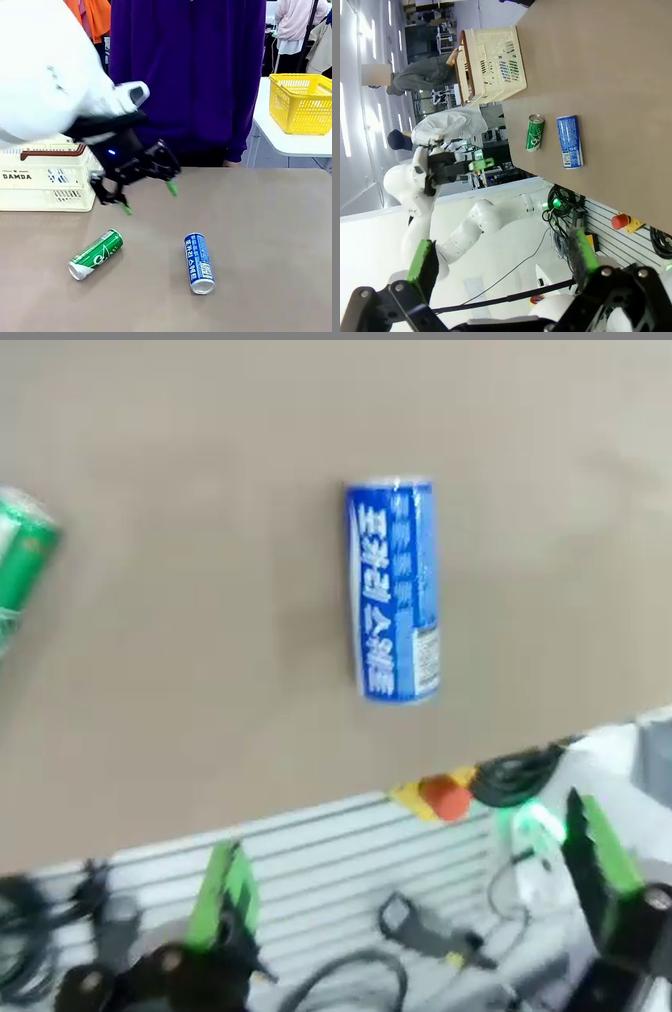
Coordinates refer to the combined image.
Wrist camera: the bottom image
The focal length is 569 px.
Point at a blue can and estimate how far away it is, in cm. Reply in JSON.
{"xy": [391, 588], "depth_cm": 31.7}
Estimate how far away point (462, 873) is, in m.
0.686
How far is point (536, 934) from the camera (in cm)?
80.3
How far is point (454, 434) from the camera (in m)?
0.353
